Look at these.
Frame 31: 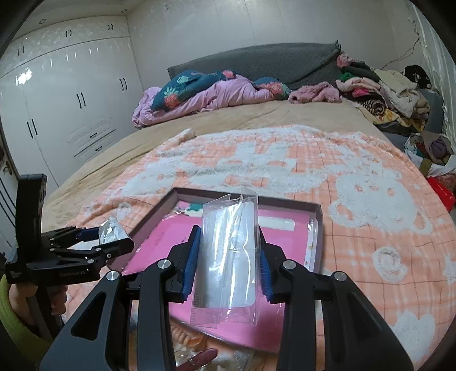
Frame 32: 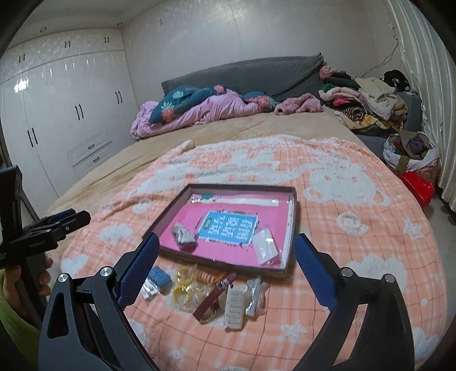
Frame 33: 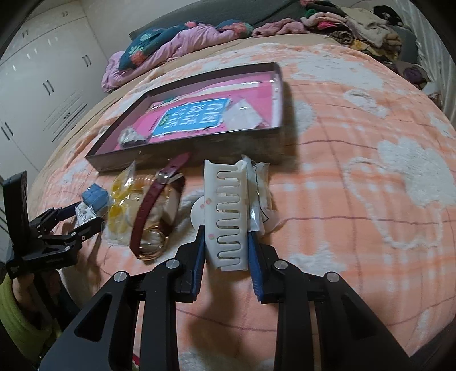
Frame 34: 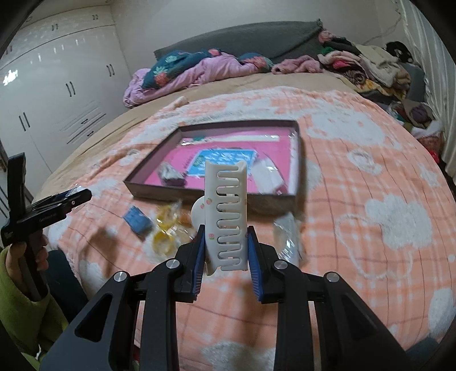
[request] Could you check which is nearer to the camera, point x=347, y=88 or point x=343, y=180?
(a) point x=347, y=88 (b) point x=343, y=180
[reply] b
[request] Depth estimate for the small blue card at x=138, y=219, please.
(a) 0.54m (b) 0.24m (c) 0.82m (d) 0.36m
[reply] b
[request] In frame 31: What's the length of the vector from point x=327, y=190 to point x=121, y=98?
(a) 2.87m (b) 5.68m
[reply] a
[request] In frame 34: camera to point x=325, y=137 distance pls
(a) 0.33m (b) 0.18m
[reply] a
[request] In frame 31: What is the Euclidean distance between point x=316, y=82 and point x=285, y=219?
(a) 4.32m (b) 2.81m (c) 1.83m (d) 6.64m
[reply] c
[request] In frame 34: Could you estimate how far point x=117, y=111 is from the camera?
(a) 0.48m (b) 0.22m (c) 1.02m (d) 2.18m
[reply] d
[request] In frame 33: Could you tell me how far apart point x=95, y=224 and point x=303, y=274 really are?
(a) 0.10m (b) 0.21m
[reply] b
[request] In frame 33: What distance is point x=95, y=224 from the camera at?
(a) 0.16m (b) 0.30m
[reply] a
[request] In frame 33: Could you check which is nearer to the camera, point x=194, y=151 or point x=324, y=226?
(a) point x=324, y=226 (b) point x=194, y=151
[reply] a
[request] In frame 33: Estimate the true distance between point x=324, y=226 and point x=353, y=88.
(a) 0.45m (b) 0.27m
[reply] b
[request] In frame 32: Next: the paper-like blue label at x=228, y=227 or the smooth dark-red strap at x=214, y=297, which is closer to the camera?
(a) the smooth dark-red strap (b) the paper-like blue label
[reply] a
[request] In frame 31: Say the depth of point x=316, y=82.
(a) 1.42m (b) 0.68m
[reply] a
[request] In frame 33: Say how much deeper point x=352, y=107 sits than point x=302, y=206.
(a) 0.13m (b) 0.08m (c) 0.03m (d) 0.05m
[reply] d
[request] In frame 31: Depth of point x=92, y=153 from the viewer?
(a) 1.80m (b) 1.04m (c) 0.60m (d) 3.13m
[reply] a
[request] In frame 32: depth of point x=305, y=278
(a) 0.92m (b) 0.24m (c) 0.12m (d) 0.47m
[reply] b
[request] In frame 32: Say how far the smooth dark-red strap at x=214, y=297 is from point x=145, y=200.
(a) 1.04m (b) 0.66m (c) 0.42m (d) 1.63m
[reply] c
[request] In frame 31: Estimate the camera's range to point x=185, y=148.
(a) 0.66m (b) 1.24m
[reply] a
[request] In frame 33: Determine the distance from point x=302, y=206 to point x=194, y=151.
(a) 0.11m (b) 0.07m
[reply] a
